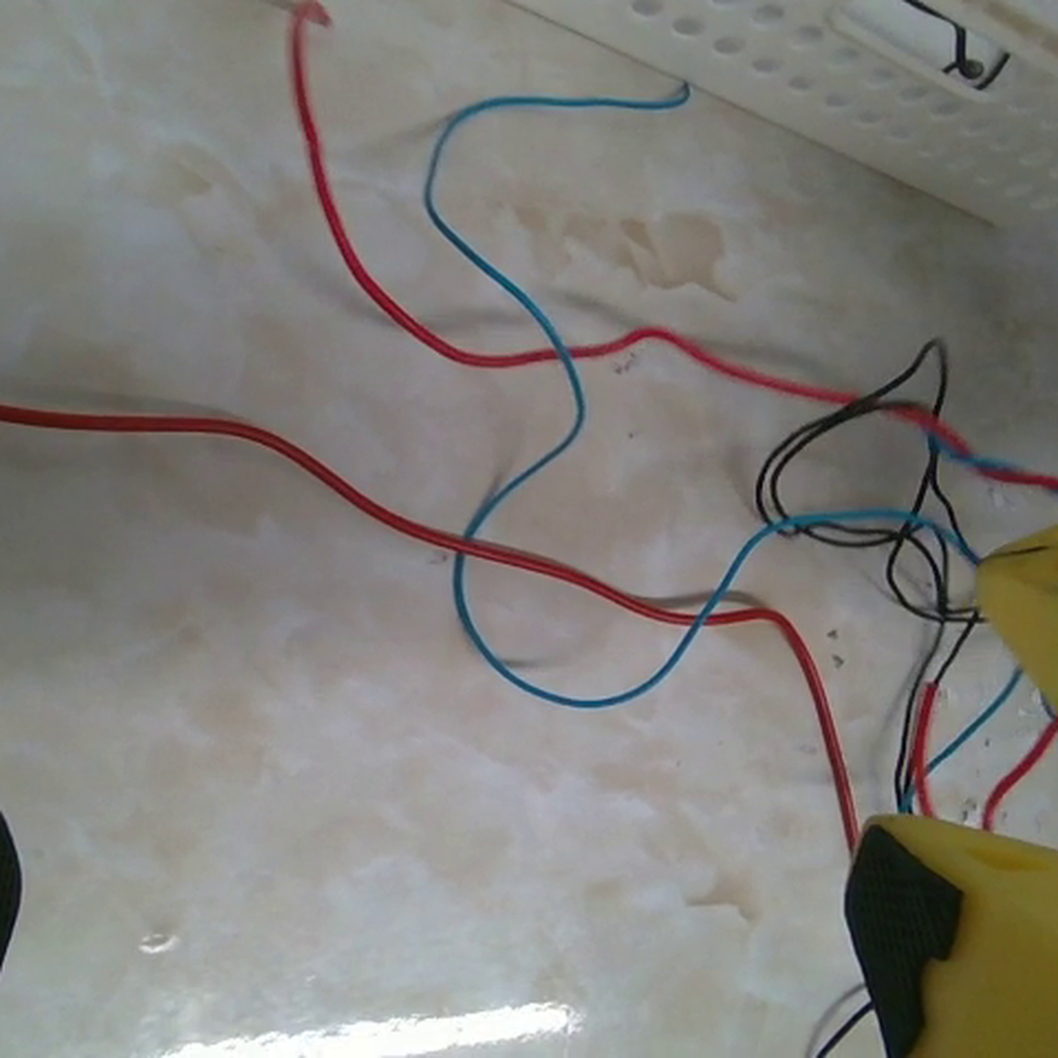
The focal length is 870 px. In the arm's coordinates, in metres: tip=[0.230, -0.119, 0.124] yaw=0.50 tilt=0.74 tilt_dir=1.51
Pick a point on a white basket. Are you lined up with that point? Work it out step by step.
White basket: at (843, 71)
Spot straight below the gripper: (212, 759)
Gap right in the image ≈ 0.167 m
Gap up in the image ≈ 0.196 m
Image right, in the arm's axes = (cos(yaw), sin(yaw)) = (cos(0.50), sin(0.50)) = (0.878, 0.479)
Image up, in the arm's axes = (-sin(yaw), cos(yaw)) = (-0.479, 0.878)
Move = gap right × image right + gap up × image up = 0.167 × (0.878, 0.479) + 0.196 × (-0.479, 0.878) = (0.053, 0.252) m
Target = tip + move = (0.230, -0.119) + (0.053, 0.252) = (0.283, 0.133) m
Distance to move = √(0.053² + 0.252²) = 0.258 m
Lined up (within 0.02 m)? 0.258 ≥ 0.02, so no
